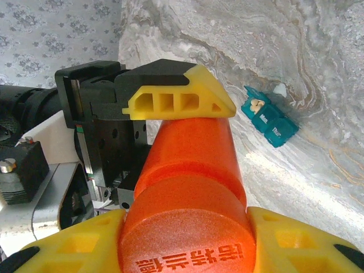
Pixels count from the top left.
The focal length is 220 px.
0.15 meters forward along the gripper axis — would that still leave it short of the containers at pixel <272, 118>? yes
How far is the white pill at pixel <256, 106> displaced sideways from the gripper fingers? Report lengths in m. 0.112 to the right
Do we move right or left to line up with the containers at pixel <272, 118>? right
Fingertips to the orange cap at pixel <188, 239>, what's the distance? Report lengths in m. 0.021
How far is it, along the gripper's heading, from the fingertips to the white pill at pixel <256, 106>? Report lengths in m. 0.254
